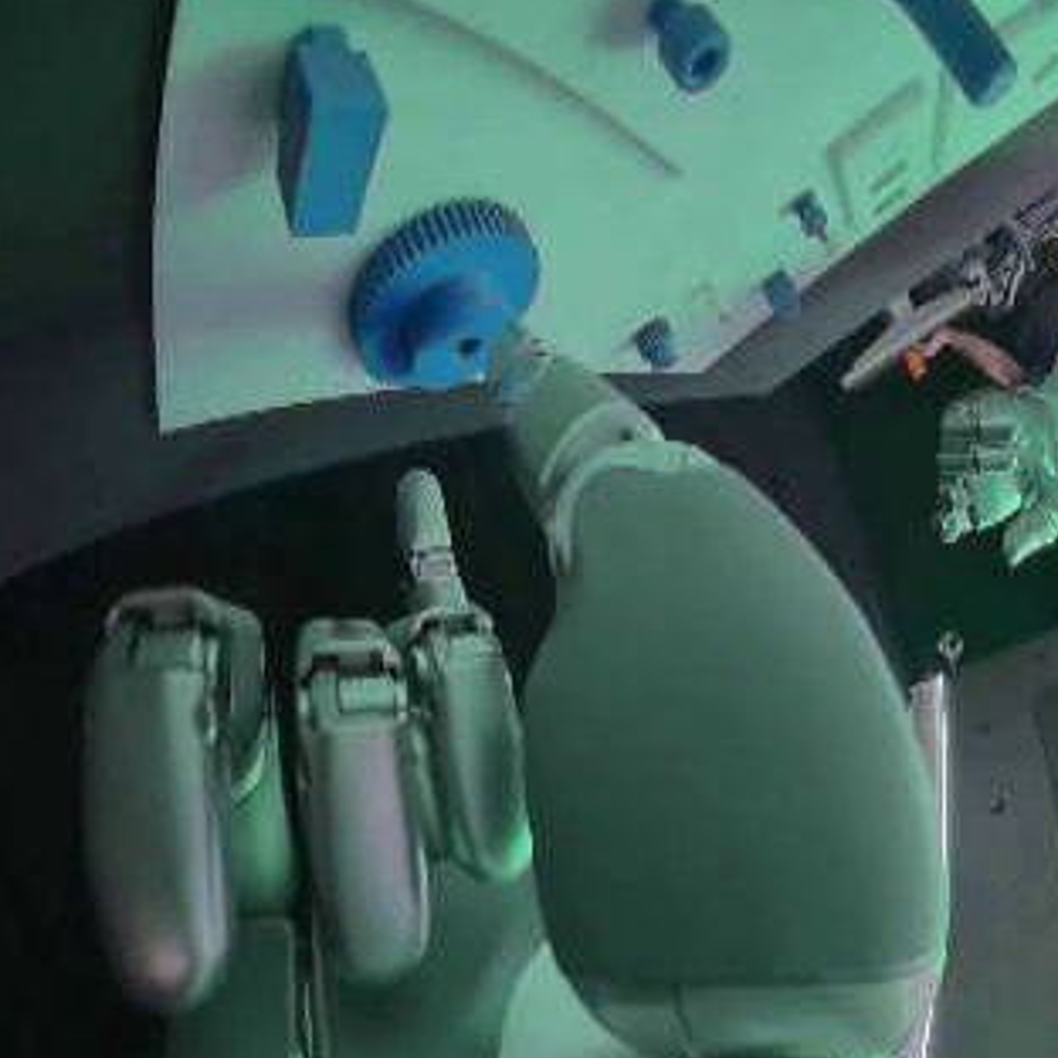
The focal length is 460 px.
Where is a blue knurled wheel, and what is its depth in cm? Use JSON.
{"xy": [435, 303], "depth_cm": 11.7}
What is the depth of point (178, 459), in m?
0.131
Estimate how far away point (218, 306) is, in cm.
9.0
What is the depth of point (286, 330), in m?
0.111
